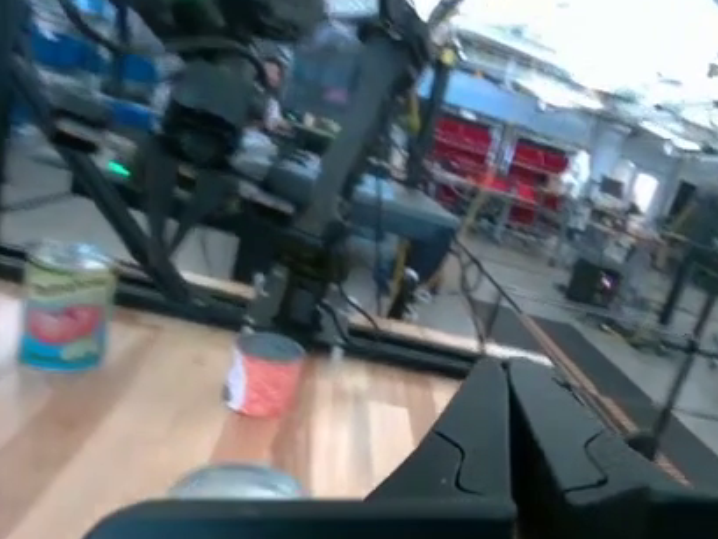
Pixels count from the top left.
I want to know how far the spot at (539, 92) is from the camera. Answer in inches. 178.3 in
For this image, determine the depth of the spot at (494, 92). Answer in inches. 180.9 in
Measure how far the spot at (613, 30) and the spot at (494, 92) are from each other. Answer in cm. 103.8 cm
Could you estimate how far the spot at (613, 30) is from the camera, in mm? 4304 mm
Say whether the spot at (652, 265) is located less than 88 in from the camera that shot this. Nope
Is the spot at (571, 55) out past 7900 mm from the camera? Nope
